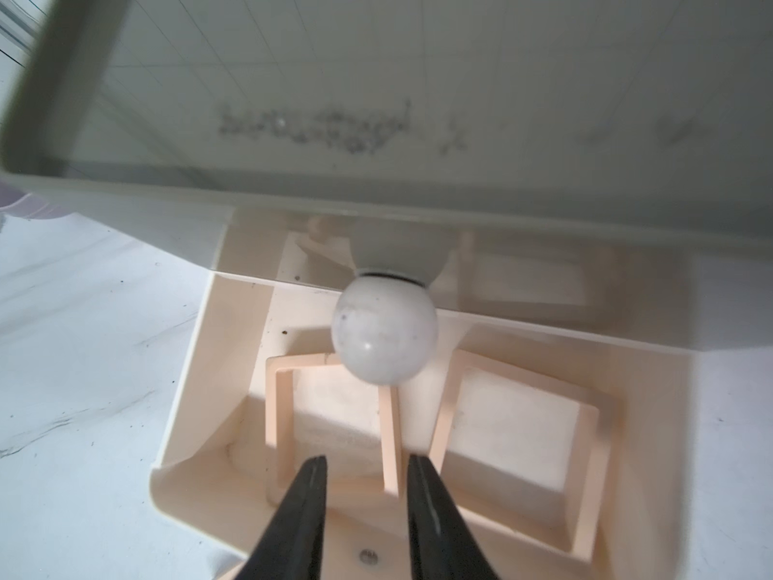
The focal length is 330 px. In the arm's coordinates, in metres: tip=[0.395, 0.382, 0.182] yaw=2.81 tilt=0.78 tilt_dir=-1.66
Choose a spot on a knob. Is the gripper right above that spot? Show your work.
Knob: at (385, 345)
Where the gripper would land: (400, 443)
Gap right in the image ≈ 0.010 m, after correcting for the viewing angle (in raw pixels, the point is left of the landing spot)
Gap up in the image ≈ 0.031 m
Image right, in the arm's axes = (cos(yaw), sin(yaw)) = (cos(2.81), sin(2.81)) = (-0.946, 0.326)
Image up, in the arm's axes = (-sin(yaw), cos(yaw)) = (-0.326, -0.946)
Move = gap right × image right + gap up × image up = 0.010 × (-0.946, 0.326) + 0.031 × (-0.326, -0.946) = (-0.020, -0.026) m
New position = tip + move = (0.395, 0.382) + (-0.020, -0.026) = (0.375, 0.356) m
Distance to move = √((-0.020)² + (-0.026)²) = 0.033 m
Lined up (within 0.02 m)? 0.033 ≥ 0.02, so no
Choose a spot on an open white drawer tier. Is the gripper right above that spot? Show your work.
Open white drawer tier: at (195, 402)
Where the gripper would land: (400, 443)
Gap right in the image ≈ -0.099 m
Gap up in the image ≈ 0.017 m
Image right, in the arm's axes = (cos(yaw), sin(yaw)) = (cos(2.81), sin(2.81)) = (-0.946, 0.326)
Image up, in the arm's axes = (-sin(yaw), cos(yaw)) = (-0.326, -0.946)
Move = gap right × image right + gap up × image up = -0.099 × (-0.946, 0.326) + 0.017 × (-0.326, -0.946) = (0.088, -0.048) m
New position = tip + move = (0.395, 0.382) + (0.088, -0.048) = (0.483, 0.334) m
Distance to move = √(0.088² + (-0.048)²) = 0.100 m
Lined up (within 0.02 m)? 0.100 ≥ 0.02, so no
